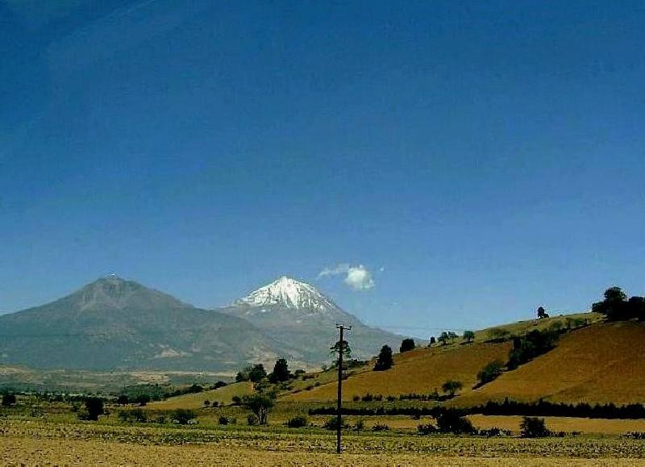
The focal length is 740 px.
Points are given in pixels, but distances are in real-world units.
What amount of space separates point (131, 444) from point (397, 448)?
2664 cm

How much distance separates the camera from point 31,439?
7369cm

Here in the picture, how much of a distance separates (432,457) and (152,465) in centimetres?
2516

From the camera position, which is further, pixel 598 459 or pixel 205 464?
pixel 598 459

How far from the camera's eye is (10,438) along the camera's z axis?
75.1 meters

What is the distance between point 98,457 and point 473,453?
3422 cm

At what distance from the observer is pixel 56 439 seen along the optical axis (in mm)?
76125

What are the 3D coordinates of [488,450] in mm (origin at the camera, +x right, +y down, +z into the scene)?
(16527, 21633, 73688)

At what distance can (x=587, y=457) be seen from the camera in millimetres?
67000

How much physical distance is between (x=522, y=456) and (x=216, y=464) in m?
29.1

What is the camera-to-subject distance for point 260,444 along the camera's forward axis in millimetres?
77000

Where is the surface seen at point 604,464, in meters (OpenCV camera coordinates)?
(22.59, 18.55, 59.22)

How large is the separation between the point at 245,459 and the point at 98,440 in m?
24.8

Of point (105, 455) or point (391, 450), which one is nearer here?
point (105, 455)

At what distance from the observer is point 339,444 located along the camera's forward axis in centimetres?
6712

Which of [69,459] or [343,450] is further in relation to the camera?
[343,450]

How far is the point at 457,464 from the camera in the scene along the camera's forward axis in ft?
188

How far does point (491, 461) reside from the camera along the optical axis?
6084 centimetres

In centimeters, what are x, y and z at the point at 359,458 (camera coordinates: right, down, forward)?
(308, 1886, 6194)

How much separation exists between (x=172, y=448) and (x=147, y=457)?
9950mm

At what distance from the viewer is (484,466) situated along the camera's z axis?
56031 mm
